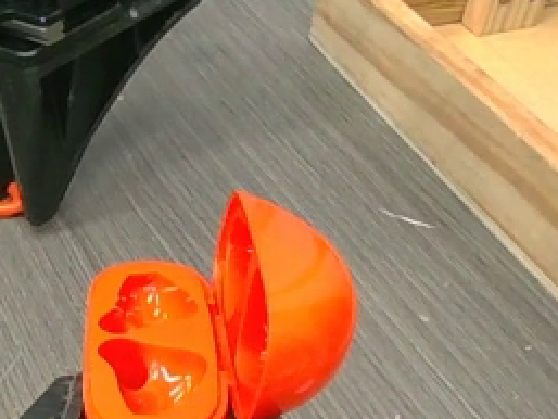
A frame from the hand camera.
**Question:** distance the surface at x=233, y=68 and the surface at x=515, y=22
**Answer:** 17.7 cm

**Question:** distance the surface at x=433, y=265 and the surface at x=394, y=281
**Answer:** 2.1 cm

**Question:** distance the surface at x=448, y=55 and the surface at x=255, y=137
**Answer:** 9.8 cm

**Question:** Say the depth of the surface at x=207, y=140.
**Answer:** 42.8 cm

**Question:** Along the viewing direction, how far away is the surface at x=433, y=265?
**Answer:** 38.2 cm

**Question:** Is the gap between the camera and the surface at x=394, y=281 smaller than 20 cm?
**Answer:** nope

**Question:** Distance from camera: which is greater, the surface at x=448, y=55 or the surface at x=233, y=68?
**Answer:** the surface at x=233, y=68

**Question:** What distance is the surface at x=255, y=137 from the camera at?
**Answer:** 43.5 cm

